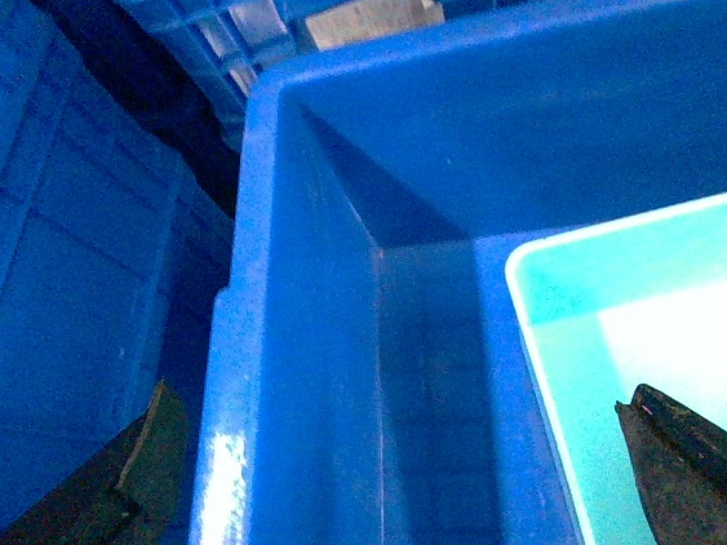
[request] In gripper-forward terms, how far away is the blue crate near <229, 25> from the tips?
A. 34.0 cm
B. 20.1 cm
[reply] A
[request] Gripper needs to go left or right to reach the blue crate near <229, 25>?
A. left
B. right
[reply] A
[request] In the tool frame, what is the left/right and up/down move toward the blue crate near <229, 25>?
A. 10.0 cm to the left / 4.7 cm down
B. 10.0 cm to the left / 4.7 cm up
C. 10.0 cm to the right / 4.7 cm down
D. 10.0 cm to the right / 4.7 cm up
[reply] B
